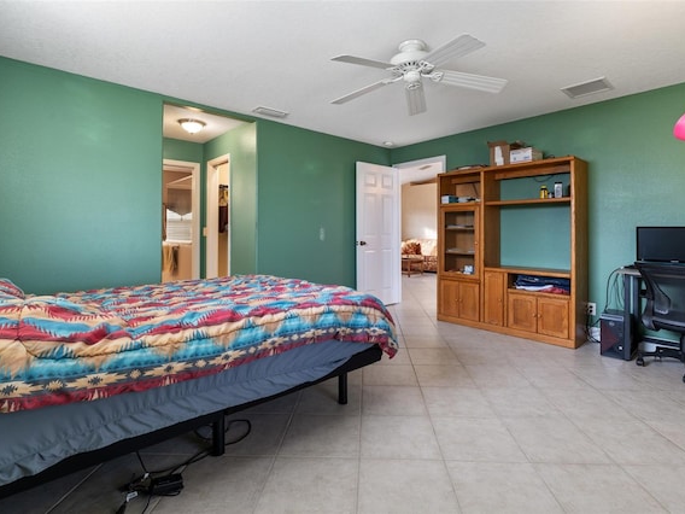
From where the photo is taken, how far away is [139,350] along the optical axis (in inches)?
52.8

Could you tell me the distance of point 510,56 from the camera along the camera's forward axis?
2.71m

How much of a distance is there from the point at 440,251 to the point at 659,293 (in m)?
2.28

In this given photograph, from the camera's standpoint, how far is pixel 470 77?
8.22 feet

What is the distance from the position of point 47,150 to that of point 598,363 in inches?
198

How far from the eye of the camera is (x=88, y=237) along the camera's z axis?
10.7 feet

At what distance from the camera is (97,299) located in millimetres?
2224

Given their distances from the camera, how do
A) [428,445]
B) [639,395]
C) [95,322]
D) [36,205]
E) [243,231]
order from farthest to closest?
[243,231] → [36,205] → [639,395] → [428,445] → [95,322]

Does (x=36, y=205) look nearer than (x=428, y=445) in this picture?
No

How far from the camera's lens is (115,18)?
233 cm

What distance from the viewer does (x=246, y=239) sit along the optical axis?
450 centimetres

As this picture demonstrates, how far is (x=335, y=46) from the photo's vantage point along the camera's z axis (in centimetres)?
262

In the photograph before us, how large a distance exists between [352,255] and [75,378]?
4219 mm

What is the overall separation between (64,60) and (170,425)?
3.08 metres

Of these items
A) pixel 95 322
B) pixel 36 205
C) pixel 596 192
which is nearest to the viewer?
pixel 95 322

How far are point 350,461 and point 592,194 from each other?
144 inches

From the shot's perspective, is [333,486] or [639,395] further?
[639,395]

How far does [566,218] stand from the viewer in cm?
392

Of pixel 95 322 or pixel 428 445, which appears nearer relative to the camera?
pixel 95 322

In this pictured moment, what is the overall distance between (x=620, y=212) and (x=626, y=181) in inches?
12.2

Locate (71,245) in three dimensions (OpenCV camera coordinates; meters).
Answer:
(-2.35, -0.10, 3.19)

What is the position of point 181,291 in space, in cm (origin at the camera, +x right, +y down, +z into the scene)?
(-112, 24, 252)

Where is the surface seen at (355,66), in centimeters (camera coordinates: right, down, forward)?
(11, -156, 294)
